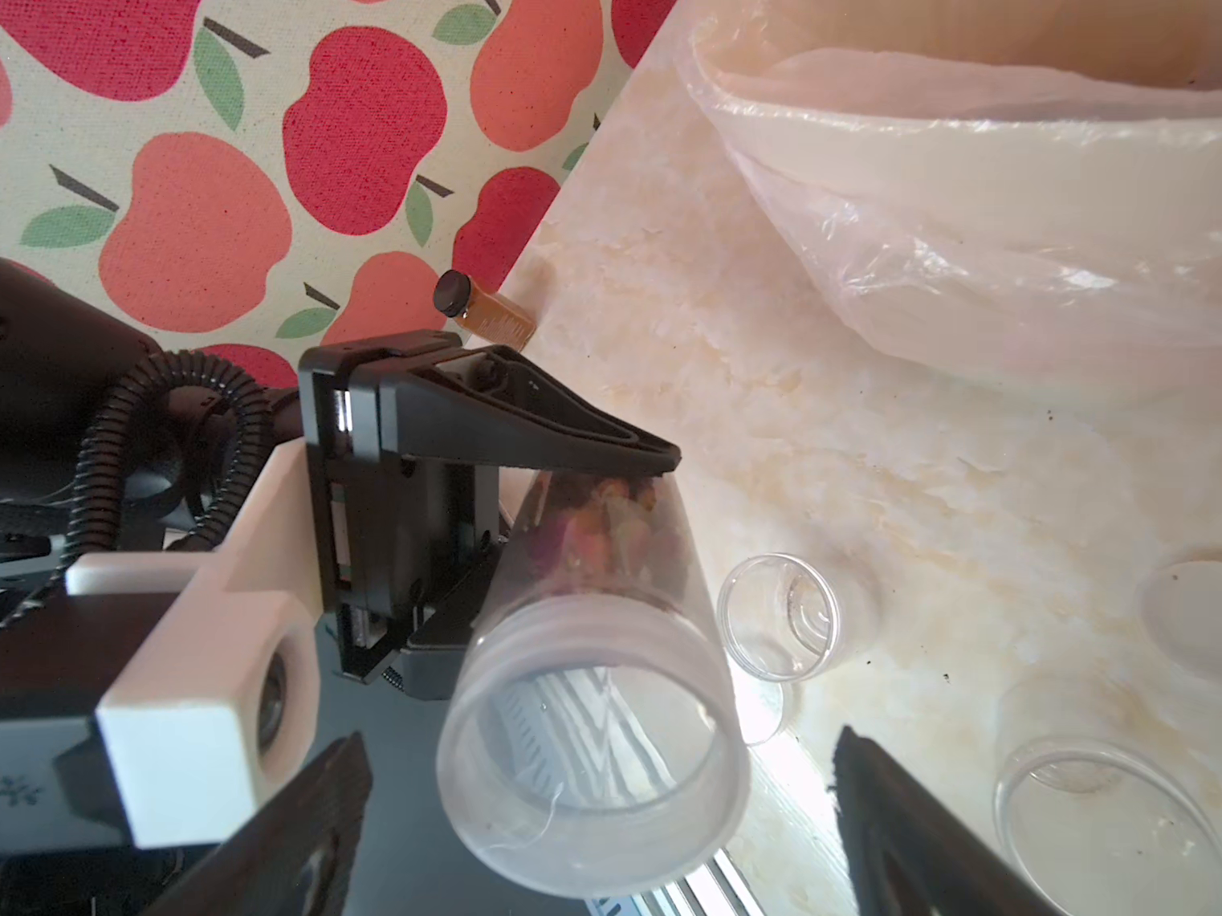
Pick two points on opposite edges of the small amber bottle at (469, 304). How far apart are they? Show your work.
True size ≈ 11.0 cm
Endpoints: (437, 285), (528, 339)
Size in the image = sqrt((528 - 437)^2 + (339 - 285)^2) = 106 px
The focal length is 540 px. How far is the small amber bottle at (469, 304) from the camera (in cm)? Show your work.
Depth = focal length * true size / size in the image = 540 * 11.0 / 106 = 56.0 cm
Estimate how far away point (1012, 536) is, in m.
0.33
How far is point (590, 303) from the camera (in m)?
0.57
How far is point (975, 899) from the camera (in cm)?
6.3
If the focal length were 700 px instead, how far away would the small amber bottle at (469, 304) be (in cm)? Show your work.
Depth = focal length * true size / size in the image = 700 * 11.0 / 106 = 72.6 cm
